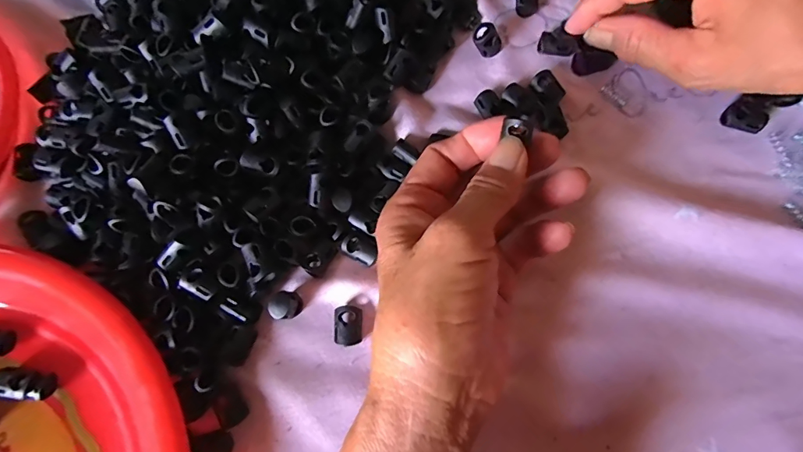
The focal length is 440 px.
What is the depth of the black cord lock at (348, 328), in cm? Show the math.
Edges: (348, 304), (348, 346)
True span ≈ 2.2 cm
Span in the image = 346 - 304 = 42 px
Distance from the camera = focal length × true span / span in the image = 440 × 2.2 / 42 = 23.0 cm
